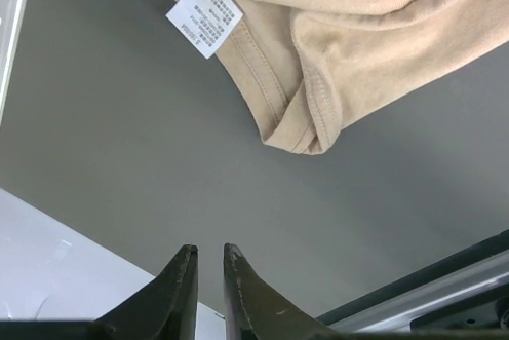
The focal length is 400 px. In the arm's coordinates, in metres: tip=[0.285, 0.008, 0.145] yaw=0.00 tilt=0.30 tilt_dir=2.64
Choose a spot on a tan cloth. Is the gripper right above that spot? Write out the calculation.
Tan cloth: pixel (341, 33)
Where the gripper would land: (266, 97)
Gap right in the picture: about 0.036 m
Gap up in the picture: about 0.044 m
Picture right, in the arm's axes = (cos(yaw), sin(yaw)) = (cos(0.00), sin(0.00)) = (1.000, 0.000)
Picture up, in the arm's axes = (-sin(yaw), cos(yaw)) = (0.000, 1.000)
Move = gap right * picture right + gap up * picture up = 0.036 * (1.000, 0.000) + 0.044 * (0.000, 1.000) = (0.036, 0.044) m
New position = tip + move = (0.285, 0.008) + (0.036, 0.044) = (0.321, 0.052) m
Distance to move = sqrt(0.036^2 + 0.044^2) = 0.057 m
Lined up (within 0.02 m)? 0.057 >= 0.02, so no
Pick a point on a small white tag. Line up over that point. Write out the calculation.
Small white tag: pixel (206, 14)
Where the gripper would land: (266, 97)
Gap right in the picture: about -0.031 m
Gap up in the picture: about 0.051 m
Picture right, in the arm's axes = (cos(yaw), sin(yaw)) = (cos(0.00), sin(0.00)) = (1.000, 0.000)
Picture up, in the arm's axes = (-sin(yaw), cos(yaw)) = (0.000, 1.000)
Move = gap right * picture right + gap up * picture up = -0.031 * (1.000, 0.000) + 0.051 * (0.000, 1.000) = (-0.031, 0.051) m
New position = tip + move = (0.285, 0.008) + (-0.031, 0.051) = (0.254, 0.059) m
Distance to move = sqrt((-0.031)^2 + 0.051^2) = 0.060 m
Lined up before moving (within 0.02 m)? 0.060 >= 0.02, so no
